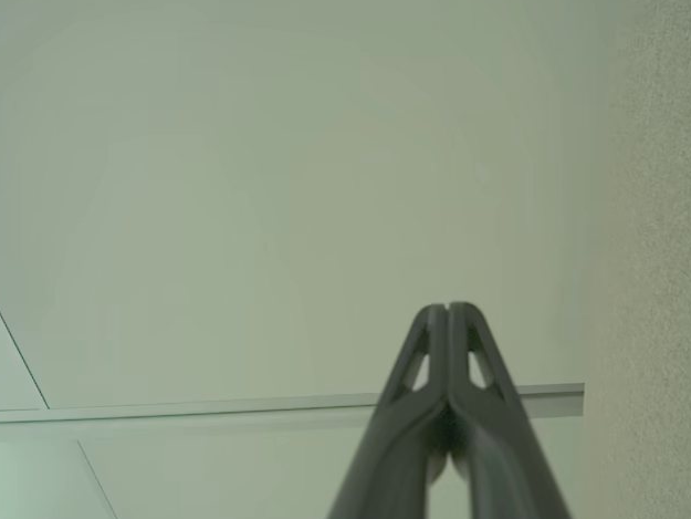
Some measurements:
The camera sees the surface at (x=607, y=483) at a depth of 34.5 cm.
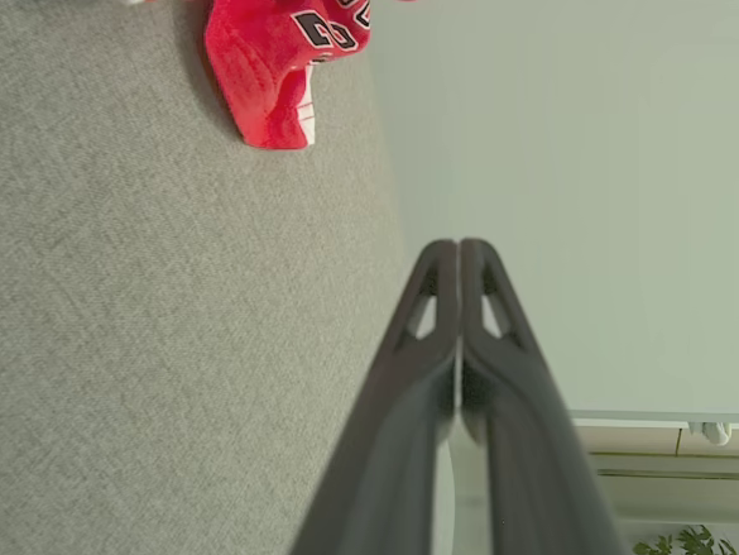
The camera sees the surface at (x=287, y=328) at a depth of 27.8 cm.
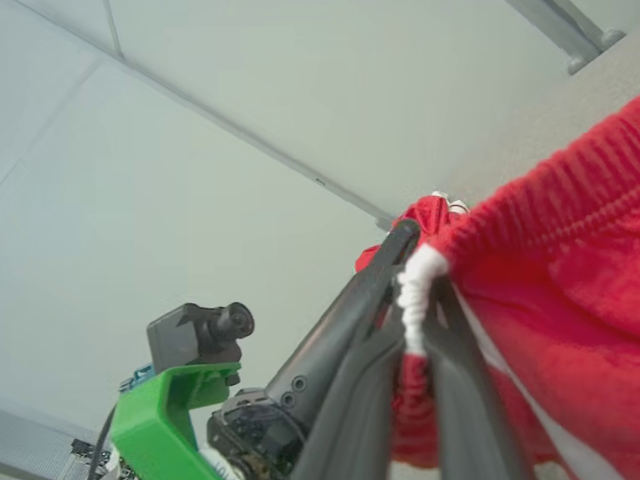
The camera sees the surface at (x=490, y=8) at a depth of 64.2 cm.
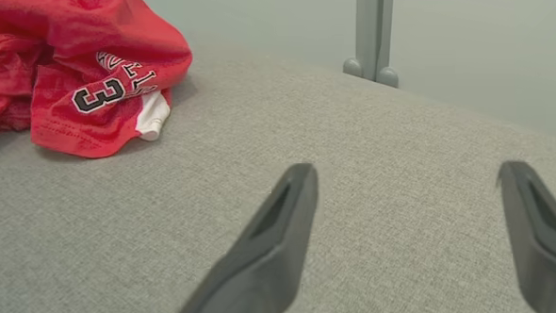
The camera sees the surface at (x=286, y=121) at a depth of 36.2 cm.
